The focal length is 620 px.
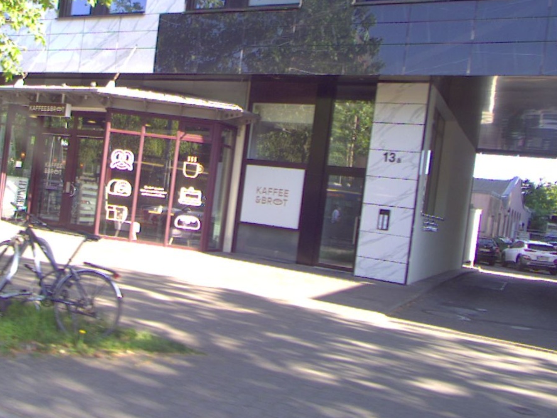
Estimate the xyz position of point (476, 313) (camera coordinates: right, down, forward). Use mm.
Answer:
(3511, 1832, 12088)

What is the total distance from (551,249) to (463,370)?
2913cm

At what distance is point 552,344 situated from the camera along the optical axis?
9630 mm

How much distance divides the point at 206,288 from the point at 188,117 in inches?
231

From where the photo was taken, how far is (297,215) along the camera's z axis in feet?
49.8

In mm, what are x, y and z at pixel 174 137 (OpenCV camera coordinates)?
(-2487, -1644, 14658)

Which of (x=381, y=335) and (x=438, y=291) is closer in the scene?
(x=381, y=335)

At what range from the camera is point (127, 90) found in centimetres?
1553

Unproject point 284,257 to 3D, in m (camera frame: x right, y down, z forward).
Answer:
(0.10, 1.13, 15.41)

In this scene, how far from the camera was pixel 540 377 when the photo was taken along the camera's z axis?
7.37 metres

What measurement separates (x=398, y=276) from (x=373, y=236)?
3.22 feet

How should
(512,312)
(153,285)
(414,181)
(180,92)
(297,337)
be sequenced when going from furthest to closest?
(180,92) → (414,181) → (512,312) → (153,285) → (297,337)

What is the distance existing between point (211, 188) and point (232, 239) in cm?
159

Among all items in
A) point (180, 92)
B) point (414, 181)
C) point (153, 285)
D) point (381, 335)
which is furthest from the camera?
point (180, 92)

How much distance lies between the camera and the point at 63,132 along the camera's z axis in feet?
52.5

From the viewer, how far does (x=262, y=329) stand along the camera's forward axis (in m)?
7.59

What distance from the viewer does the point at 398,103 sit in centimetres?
1419

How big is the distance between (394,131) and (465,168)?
8.01m

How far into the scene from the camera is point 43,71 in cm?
1657

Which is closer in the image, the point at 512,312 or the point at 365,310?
the point at 365,310

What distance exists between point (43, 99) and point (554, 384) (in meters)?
12.9

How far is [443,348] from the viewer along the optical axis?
813 centimetres

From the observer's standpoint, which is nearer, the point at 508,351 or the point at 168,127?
the point at 508,351
